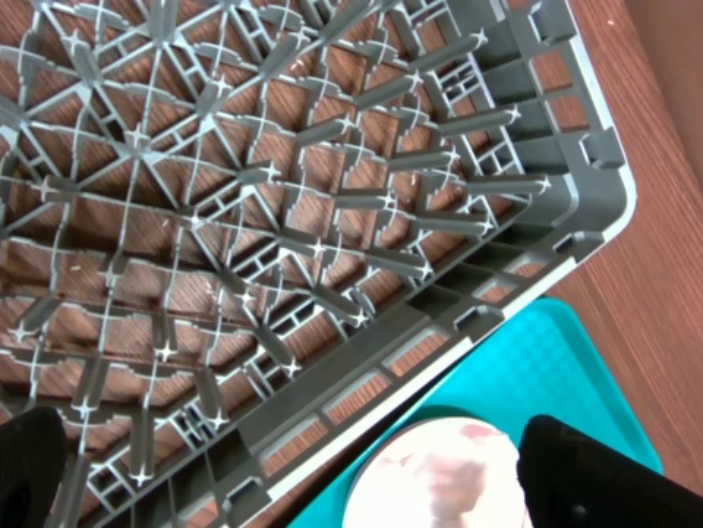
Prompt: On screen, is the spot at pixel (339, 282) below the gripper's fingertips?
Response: No.

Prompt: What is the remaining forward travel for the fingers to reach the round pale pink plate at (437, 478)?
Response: To be level with the round pale pink plate at (437, 478), the gripper must still advance 22.2 cm.

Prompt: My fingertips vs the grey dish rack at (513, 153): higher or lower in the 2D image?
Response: In the 2D image, the fingertips appear lower than the grey dish rack at (513, 153).

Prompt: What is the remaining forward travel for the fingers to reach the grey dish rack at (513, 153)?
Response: To be level with the grey dish rack at (513, 153), the gripper must still advance 32.6 cm.

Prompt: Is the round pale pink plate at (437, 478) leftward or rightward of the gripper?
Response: Aligning the TCP with the round pale pink plate at (437, 478) requires a shift to the right.

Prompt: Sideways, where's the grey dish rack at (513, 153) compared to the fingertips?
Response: I need to move sideways to line up with the grey dish rack at (513, 153), and the move is 18.3 cm to the right.

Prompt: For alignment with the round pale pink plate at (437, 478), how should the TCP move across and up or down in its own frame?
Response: The in-plane displacement from the gripper axis to the round pale pink plate at (437, 478) amounts to 12.7 cm to the right and 28.1 cm down.

